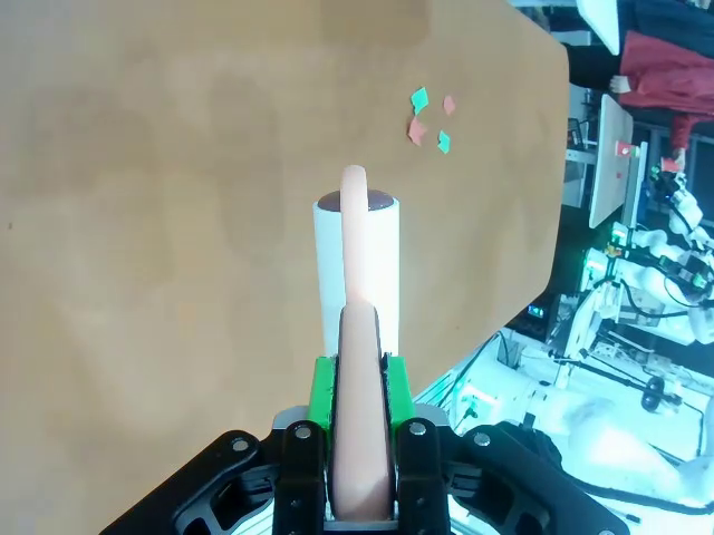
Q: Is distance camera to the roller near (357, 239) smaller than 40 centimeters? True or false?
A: True
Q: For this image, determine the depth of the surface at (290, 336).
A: 36.3 centimeters
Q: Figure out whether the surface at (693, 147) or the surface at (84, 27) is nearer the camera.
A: The surface at (84, 27)
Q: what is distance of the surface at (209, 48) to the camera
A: 23.6 centimeters
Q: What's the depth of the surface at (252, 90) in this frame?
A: 27.1 centimeters
